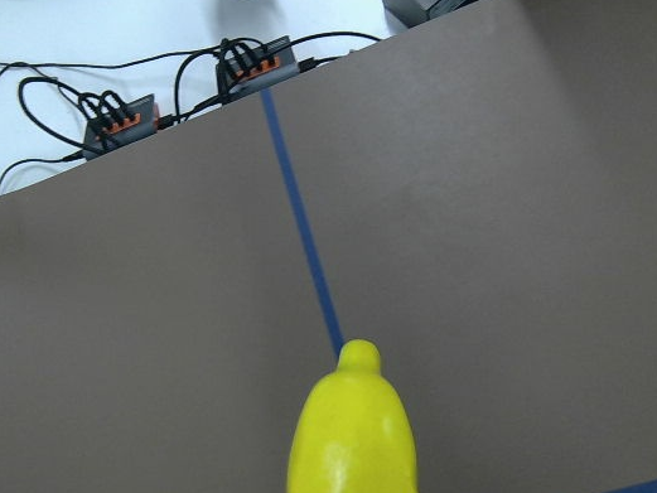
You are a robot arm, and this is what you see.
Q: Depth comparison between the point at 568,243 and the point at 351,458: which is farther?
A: the point at 568,243
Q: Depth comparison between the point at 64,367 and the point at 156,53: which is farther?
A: the point at 156,53
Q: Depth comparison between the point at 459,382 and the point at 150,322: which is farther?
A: the point at 150,322
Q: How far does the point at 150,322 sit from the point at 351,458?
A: 409 millimetres
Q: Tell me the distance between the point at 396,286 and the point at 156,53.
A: 466 millimetres
